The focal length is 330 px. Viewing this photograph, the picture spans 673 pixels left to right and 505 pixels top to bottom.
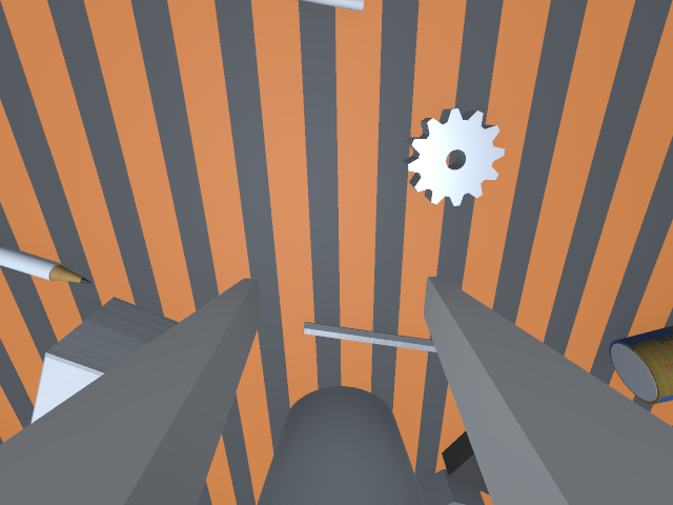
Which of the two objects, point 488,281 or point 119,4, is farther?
point 488,281

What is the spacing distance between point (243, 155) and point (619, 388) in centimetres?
20.1

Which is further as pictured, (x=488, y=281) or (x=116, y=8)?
(x=488, y=281)

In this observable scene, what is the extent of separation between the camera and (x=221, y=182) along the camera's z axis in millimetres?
123

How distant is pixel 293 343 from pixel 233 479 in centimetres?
10.1

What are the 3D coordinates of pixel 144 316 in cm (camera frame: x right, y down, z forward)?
(-8.0, 2.7, 13.9)

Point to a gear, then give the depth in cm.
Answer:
[466,160], 11.0 cm

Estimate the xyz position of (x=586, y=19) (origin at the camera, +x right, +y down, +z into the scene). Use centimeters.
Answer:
(7.7, -7.2, 10.3)

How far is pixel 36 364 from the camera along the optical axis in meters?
0.156

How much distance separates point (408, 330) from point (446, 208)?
5.6 centimetres

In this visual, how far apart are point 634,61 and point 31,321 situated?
9.90 inches

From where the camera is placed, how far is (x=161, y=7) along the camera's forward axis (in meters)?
0.102

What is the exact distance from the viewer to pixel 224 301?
0.103m

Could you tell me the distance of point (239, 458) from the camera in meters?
0.179

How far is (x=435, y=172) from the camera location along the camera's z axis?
4.38 inches

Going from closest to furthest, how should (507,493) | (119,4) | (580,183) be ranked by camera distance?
(507,493) < (119,4) < (580,183)

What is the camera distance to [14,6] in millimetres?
102

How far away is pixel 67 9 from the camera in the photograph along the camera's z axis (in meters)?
0.102
